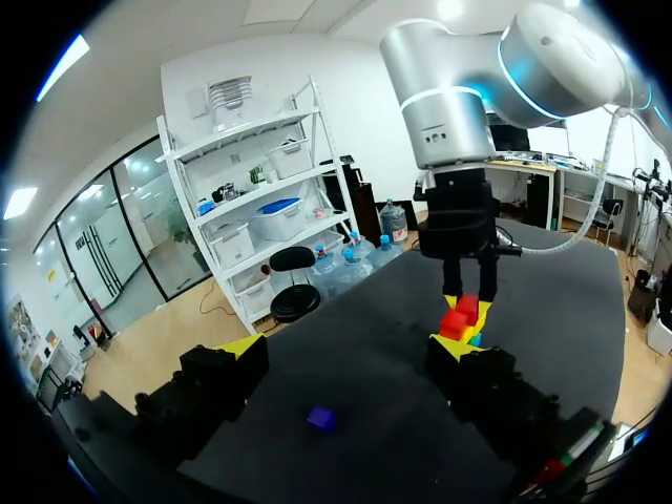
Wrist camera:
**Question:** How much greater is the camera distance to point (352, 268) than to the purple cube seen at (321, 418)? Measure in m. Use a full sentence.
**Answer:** In this image, point (352, 268) is behind the purple cube seen at (321, 418) by roughly 1.13 m.

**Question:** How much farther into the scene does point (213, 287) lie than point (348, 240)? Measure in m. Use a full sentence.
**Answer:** Measured from the camera, point (213, 287) sits behind point (348, 240) by 0.40 m.

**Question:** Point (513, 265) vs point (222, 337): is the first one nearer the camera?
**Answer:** Yes.

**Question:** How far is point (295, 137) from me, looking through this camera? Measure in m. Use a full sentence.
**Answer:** Seen from the camera, point (295, 137) lies at a depth of 1.72 m.

